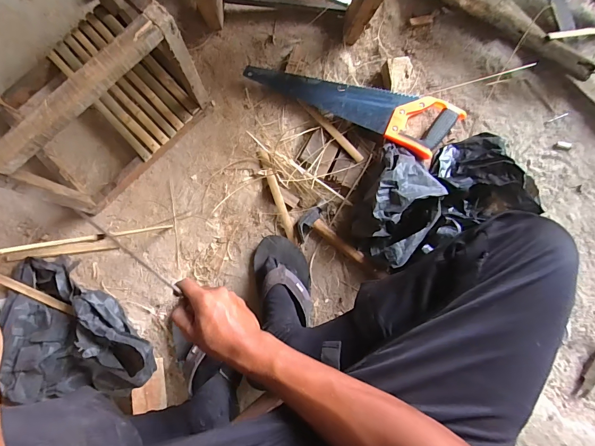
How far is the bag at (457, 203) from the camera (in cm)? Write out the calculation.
Edges: (358, 245), (532, 178)
Real size ≈ 35.4 cm
Size in pixels = √((532 - 358)² + (245 - 178)²) = 186 px
Focal length ≈ 340 px
Depth = focal length · real size / size in pixels = 340 · 35.4 / 186 = 64.7 cm
